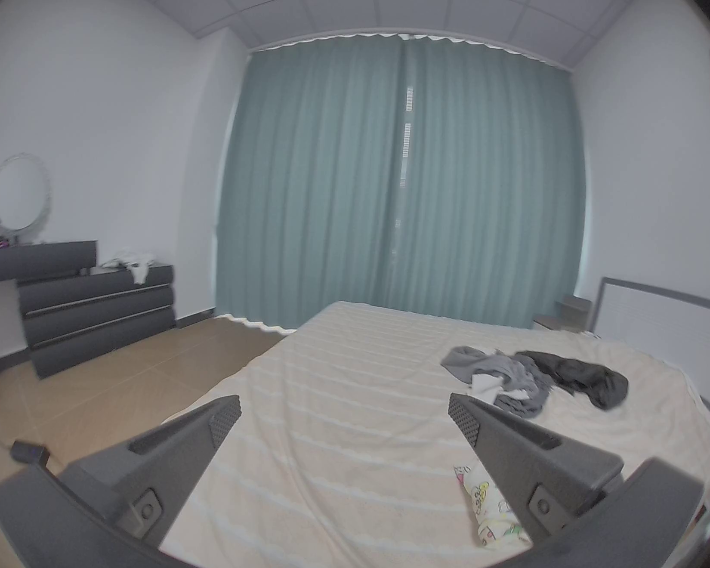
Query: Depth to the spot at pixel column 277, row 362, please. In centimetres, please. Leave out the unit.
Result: 65.8
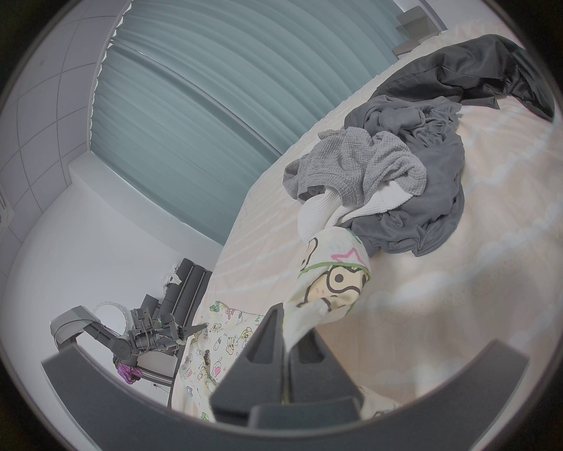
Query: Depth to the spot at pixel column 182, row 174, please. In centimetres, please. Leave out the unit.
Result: 147.2
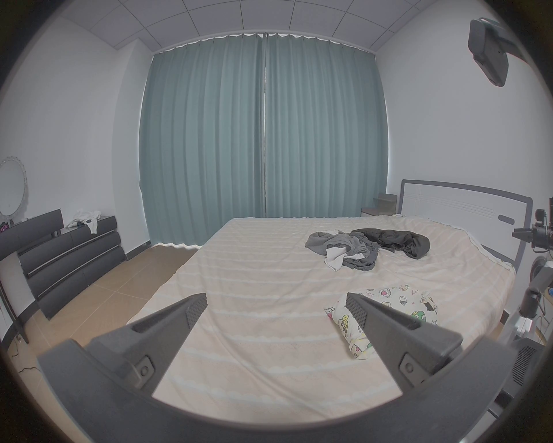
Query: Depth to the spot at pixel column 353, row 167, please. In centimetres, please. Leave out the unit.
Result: 168.4
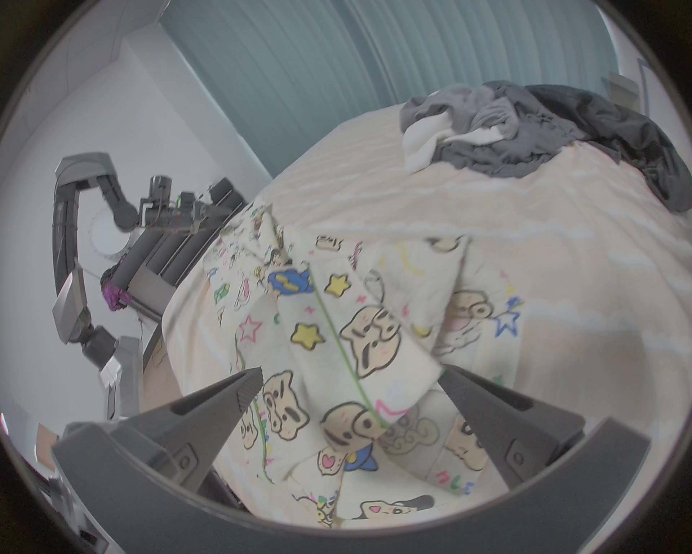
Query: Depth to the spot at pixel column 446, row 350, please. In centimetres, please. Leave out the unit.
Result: 11.8
